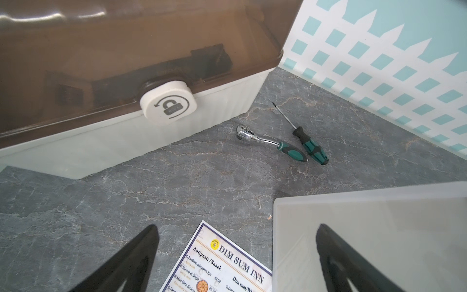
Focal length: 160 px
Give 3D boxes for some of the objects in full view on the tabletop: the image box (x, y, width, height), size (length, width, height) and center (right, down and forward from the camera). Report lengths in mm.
green ratchet wrench: [237, 125, 71, 37]; [146, 21, 22]; [74, -1, 319] mm
green screwdriver: [272, 102, 57, 63]; [146, 20, 24]; [135, -22, 340] mm

